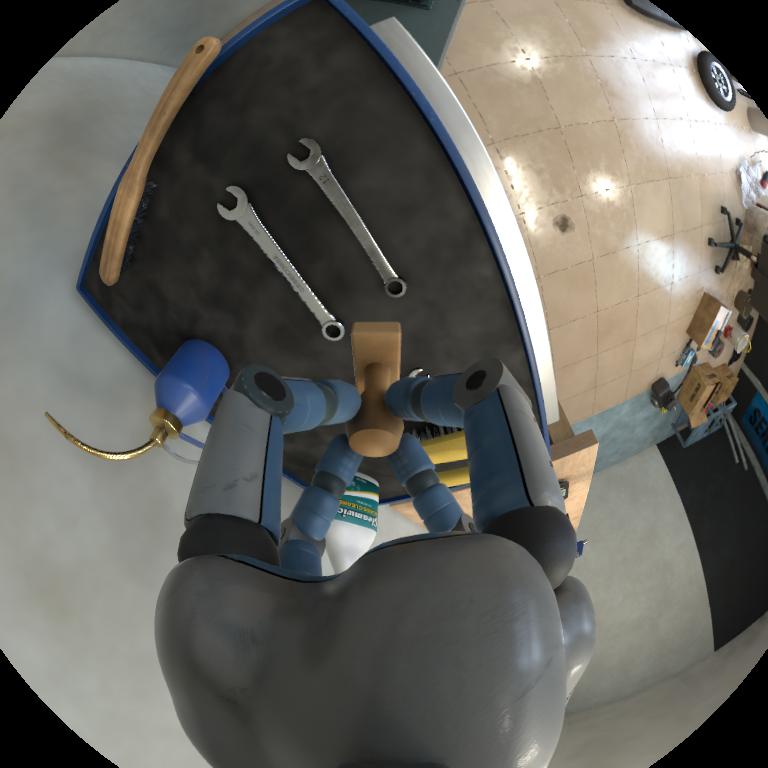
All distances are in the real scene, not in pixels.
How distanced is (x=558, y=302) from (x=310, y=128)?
1.450m

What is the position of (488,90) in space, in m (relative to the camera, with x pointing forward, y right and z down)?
(0.586, 0.394, -1.108)

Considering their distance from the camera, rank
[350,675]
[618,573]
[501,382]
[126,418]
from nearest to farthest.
[350,675]
[501,382]
[126,418]
[618,573]

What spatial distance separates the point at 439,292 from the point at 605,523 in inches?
133.32

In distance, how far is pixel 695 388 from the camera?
135.6cm

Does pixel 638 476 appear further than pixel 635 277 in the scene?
Yes

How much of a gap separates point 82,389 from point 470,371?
43.1cm

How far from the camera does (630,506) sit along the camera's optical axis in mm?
2021

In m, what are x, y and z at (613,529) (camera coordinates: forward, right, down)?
(2.002, 2.451, 1.554)

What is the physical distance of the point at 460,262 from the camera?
0.739 feet

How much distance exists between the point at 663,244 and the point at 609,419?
151.9 cm

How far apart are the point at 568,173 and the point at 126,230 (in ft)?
4.631

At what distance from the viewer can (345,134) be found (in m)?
0.152

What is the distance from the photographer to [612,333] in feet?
4.258

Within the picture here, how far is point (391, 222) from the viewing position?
204 mm

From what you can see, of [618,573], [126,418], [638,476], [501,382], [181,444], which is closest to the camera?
[501,382]

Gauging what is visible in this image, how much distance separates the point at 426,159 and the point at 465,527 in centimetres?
24.5

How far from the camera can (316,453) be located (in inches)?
17.42

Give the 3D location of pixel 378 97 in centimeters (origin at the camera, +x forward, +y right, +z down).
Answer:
(13.0, -0.4, -21.1)

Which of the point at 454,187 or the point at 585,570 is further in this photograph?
the point at 585,570

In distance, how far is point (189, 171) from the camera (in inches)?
6.18

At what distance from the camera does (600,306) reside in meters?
1.192

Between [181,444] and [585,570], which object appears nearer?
[181,444]
